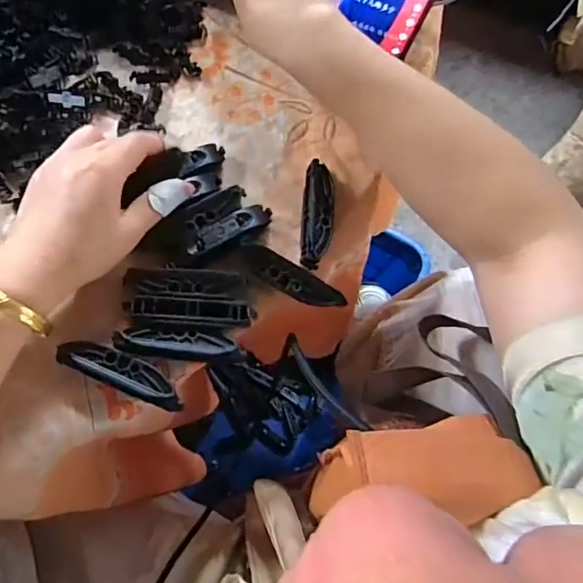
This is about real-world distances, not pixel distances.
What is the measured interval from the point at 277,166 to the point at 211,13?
15.6 centimetres

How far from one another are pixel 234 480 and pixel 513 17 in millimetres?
1493

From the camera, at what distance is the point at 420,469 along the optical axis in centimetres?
25.5

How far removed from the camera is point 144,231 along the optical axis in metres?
0.307

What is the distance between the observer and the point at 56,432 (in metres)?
0.302

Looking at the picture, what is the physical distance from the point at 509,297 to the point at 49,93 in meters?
0.338

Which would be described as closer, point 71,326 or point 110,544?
point 71,326

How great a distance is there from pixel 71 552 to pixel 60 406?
0.871 ft

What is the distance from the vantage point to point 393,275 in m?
1.051

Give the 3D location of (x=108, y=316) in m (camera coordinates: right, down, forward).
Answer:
(-0.122, 0.016, 0.335)

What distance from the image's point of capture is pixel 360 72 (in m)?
0.333

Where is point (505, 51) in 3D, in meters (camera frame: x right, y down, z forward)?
(0.650, -0.743, 1.617)

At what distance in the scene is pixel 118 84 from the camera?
0.373 metres

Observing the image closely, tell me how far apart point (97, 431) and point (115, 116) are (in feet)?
0.734

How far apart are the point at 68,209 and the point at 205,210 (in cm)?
10.0

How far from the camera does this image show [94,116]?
14.30 inches

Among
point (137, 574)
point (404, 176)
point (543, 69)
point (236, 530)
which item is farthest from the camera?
point (543, 69)

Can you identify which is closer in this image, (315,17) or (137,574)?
(315,17)

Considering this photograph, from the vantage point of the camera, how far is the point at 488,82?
1.519 metres

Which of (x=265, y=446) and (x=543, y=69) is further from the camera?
(x=543, y=69)

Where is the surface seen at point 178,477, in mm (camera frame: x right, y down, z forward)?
(-136, 213, 624)

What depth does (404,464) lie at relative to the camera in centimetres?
25.5

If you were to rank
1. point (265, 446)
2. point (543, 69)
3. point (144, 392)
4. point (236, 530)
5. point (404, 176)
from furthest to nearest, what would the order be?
point (543, 69)
point (265, 446)
point (236, 530)
point (404, 176)
point (144, 392)
